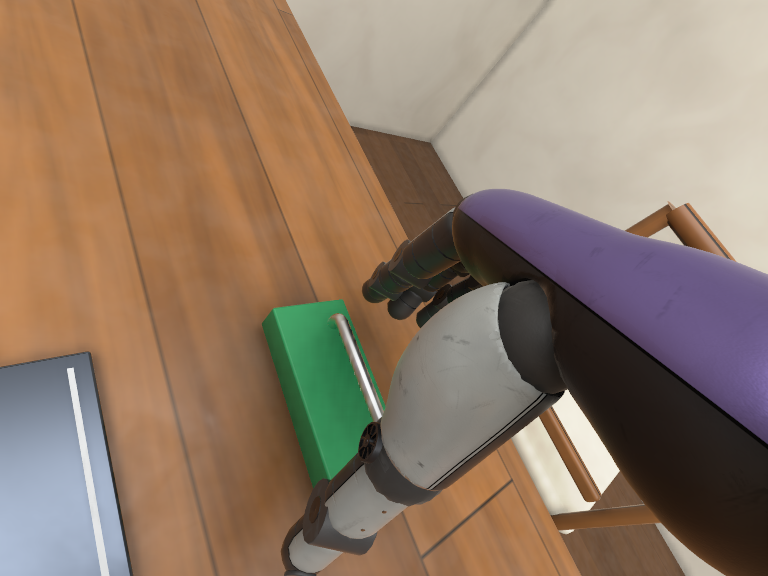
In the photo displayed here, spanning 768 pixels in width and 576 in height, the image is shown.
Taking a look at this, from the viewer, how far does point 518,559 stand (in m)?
0.354

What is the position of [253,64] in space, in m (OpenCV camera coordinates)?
(-0.174, -0.298, 0.514)

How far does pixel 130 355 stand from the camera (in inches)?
10.43

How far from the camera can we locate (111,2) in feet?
1.397

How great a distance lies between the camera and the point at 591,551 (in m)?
1.427

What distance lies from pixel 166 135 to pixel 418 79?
180.4 cm

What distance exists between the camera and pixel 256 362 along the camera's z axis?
0.312 meters

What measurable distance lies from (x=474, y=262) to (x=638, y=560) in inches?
79.09

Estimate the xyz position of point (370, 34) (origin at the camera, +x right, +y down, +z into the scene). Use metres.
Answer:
(-0.055, -1.038, 1.578)

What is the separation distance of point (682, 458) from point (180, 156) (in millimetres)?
423

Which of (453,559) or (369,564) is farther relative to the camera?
(453,559)

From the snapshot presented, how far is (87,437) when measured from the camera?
0.223m

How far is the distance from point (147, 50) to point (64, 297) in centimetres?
31.1

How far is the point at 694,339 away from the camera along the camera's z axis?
0.080m

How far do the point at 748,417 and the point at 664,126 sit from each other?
1926mm

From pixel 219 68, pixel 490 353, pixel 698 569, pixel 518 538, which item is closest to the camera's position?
pixel 490 353

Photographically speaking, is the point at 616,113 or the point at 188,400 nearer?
the point at 188,400

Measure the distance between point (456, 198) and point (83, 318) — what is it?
2.133 meters

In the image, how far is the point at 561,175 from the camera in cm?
185.1

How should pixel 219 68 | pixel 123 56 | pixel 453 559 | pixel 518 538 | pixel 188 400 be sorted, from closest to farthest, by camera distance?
pixel 188 400, pixel 453 559, pixel 518 538, pixel 123 56, pixel 219 68

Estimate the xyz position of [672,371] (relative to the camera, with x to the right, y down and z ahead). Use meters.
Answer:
(0.060, 0.017, 0.080)

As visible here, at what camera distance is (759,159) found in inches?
53.22

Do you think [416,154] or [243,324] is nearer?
[243,324]
